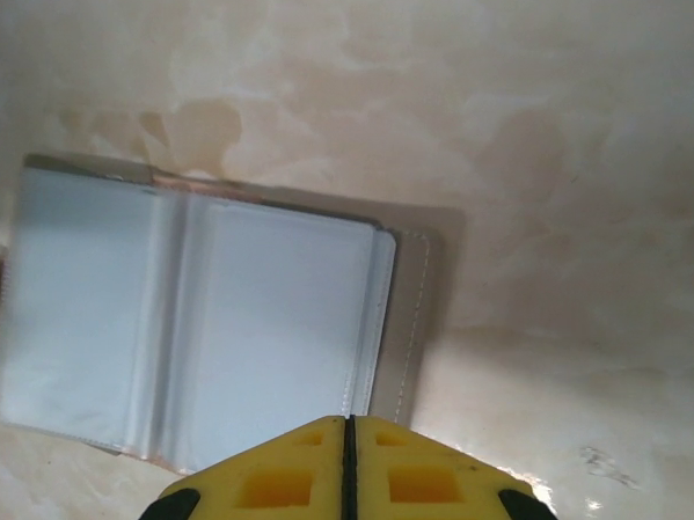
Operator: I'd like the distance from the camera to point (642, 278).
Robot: around 11.8 cm
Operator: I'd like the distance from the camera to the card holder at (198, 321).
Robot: around 14.9 cm
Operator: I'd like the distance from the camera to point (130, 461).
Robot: around 17.1 cm
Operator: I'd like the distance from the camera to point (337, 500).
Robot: around 6.1 cm
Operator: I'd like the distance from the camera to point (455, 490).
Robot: around 6.5 cm
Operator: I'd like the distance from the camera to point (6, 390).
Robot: around 17.3 cm
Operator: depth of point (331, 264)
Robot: around 13.9 cm
